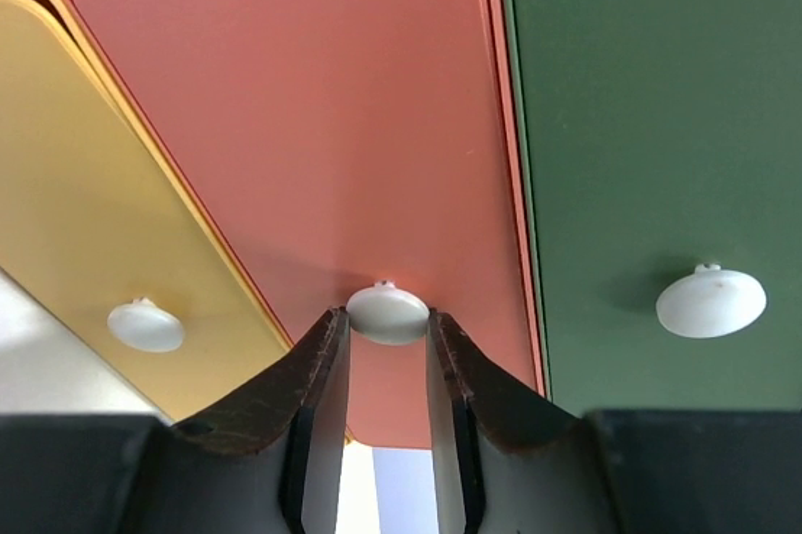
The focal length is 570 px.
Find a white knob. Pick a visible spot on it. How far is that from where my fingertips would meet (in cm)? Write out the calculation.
Where the fingertips would meet: at (385, 322), depth ≈ 14.9 cm
White knob: at (717, 301), depth ≈ 11.9 cm
Forward = object depth − fingertip depth = 11.9 − 14.9 = -3.0 cm
Right of the fingertips ≈ 7.0 cm
Down from the fingertips ≈ -0.8 cm
Straight-line distance = √(forward² + right² + down²) = √((-3.0)² + 7.0² + (-0.8)²) = 7.7 cm
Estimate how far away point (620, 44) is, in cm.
8.7
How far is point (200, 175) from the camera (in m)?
0.118
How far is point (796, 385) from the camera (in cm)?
14.8
